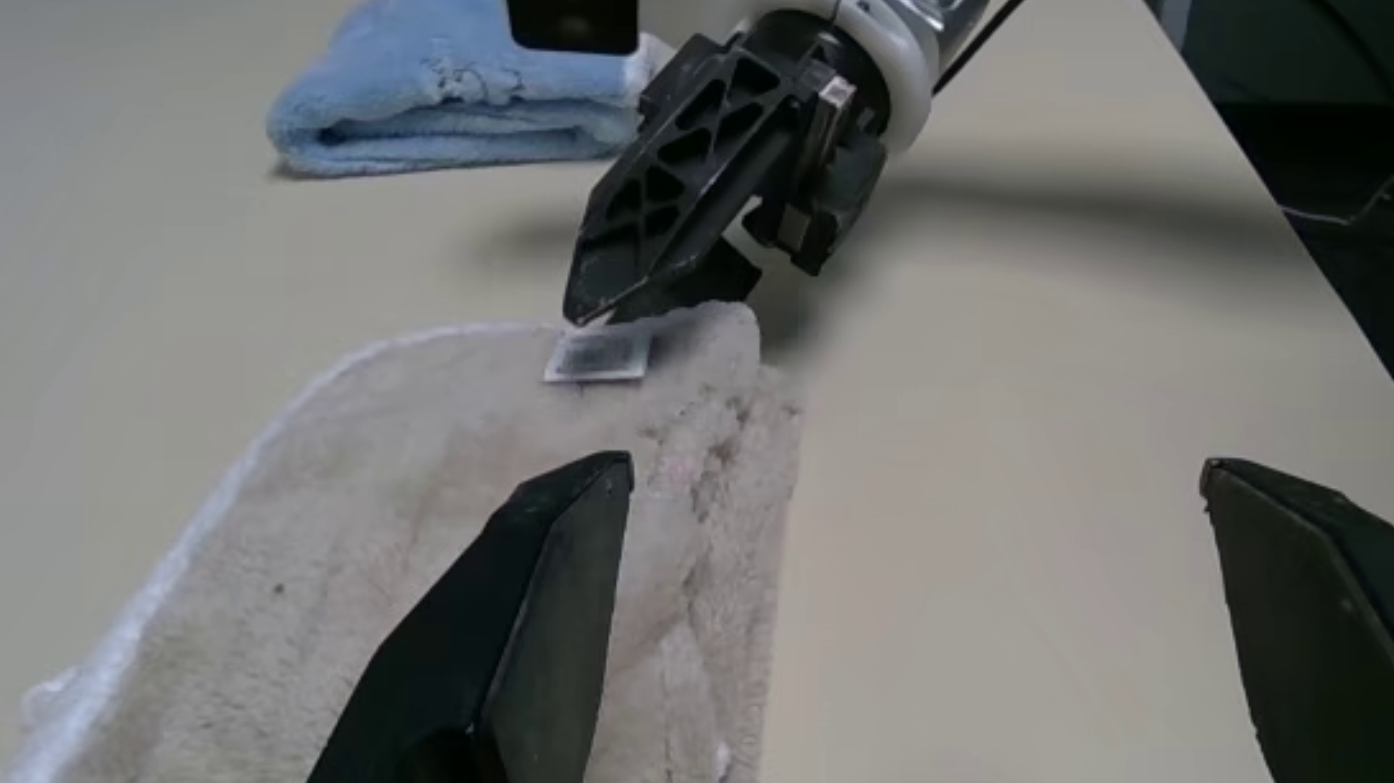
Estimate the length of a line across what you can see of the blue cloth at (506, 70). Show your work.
True span ≈ 15.5 cm
Edge pixels: (289, 86), (648, 60)
Span in the image = sqrt((648 - 289)^2 + (86 - 60)^2) = 360 px
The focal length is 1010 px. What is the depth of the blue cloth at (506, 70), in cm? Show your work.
Depth = focal length * true span / span in the image = 1010 * 15.5 / 360 = 43.5 cm
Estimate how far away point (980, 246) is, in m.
0.380
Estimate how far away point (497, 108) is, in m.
0.429
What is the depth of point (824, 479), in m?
0.278
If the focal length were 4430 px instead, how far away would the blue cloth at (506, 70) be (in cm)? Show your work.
Depth = focal length * true span / span in the image = 4430 * 15.5 / 360 = 190.7 cm
